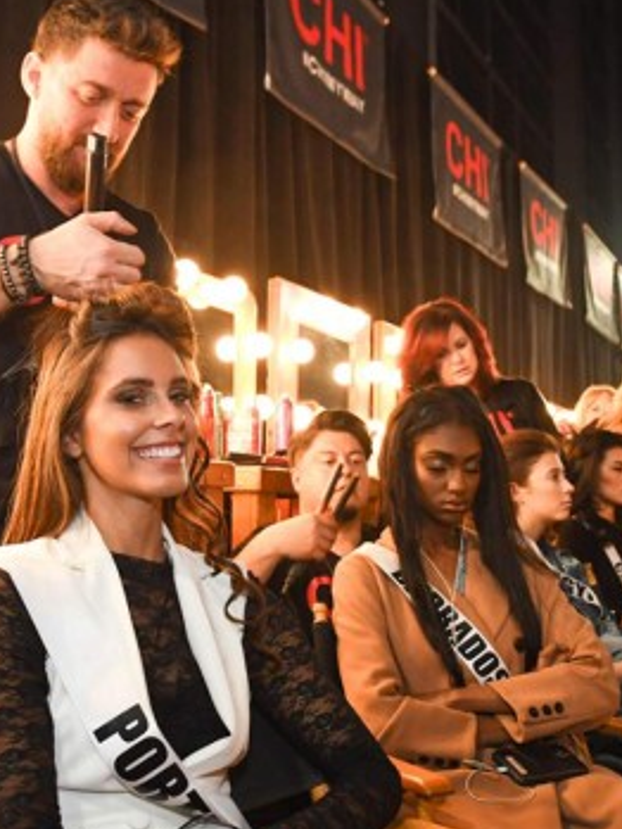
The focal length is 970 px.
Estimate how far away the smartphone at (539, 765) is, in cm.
166.1
